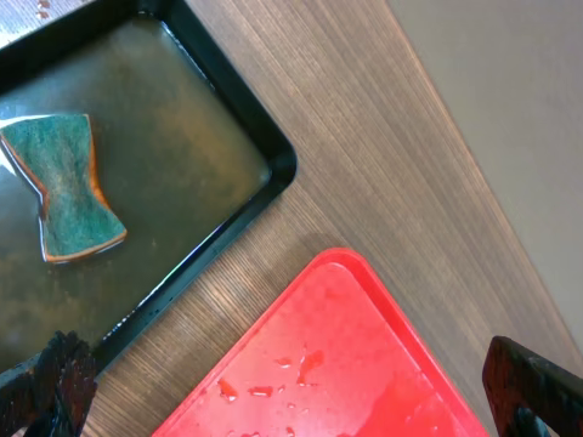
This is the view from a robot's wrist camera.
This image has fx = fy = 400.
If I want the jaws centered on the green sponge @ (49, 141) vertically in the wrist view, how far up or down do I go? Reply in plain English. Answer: Jog 9 mm up.
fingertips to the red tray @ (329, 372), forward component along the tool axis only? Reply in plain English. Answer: 205 mm forward.
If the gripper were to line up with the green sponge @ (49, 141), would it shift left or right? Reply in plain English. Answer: It's left for the green sponge @ (49, 141).
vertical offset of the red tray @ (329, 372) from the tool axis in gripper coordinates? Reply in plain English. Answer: Move 226 mm down.
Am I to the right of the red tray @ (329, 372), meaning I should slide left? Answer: no
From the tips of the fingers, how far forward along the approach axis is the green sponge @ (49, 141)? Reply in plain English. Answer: Close to 170 mm.
